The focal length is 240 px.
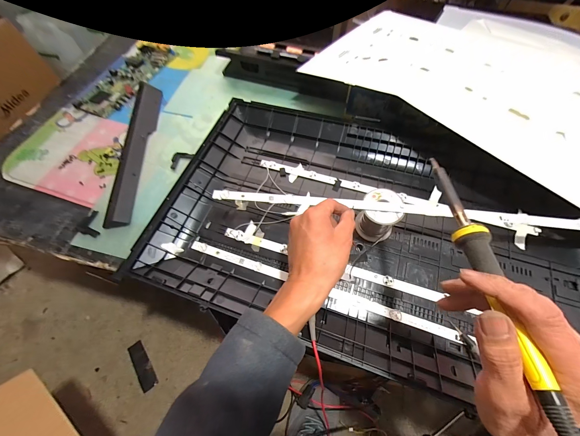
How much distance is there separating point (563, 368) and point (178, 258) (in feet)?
1.451

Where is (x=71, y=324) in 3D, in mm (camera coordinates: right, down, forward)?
(-569, 276, 635)

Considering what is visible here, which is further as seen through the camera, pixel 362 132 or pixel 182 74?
pixel 182 74

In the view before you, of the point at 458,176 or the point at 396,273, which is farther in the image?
the point at 458,176

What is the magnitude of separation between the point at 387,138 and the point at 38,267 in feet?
3.236

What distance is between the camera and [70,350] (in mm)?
610

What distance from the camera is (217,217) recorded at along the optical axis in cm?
45.4

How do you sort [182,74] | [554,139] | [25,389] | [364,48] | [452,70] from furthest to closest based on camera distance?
[182,74]
[364,48]
[452,70]
[554,139]
[25,389]

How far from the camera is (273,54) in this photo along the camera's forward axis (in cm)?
57.8

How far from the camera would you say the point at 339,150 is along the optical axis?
1.633ft

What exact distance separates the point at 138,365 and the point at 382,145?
0.748 meters

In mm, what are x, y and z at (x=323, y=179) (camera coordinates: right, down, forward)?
(65, -74, 476)

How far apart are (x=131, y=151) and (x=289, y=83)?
1.315 ft

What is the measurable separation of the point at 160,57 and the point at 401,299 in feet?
2.736

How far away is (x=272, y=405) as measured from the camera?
0.241m

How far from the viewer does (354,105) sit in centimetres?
53.7

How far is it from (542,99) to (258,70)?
58.7 centimetres

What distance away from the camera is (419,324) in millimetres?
346

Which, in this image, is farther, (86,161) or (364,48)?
(364,48)

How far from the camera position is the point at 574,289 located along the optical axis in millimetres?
357

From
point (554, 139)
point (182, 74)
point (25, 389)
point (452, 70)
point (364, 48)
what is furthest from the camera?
point (182, 74)

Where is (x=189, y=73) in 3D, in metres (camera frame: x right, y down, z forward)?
(-0.273, -0.391, 0.662)

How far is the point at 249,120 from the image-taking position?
0.540 m
